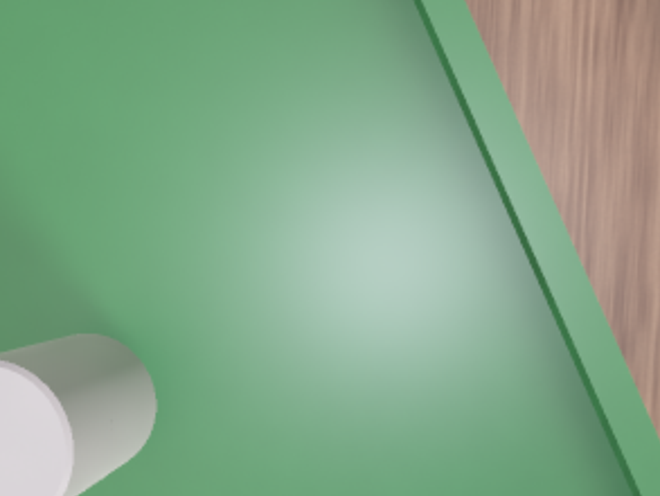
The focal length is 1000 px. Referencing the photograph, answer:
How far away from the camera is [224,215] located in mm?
221

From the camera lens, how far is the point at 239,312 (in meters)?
0.220

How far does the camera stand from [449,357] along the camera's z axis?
0.707ft

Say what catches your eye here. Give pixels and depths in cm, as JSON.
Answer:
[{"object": "tray", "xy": [284, 291], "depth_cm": 21.9}, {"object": "cylinder", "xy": [30, 429], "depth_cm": 17.0}]

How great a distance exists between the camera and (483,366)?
21.5 cm

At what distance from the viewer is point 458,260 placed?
0.215 meters
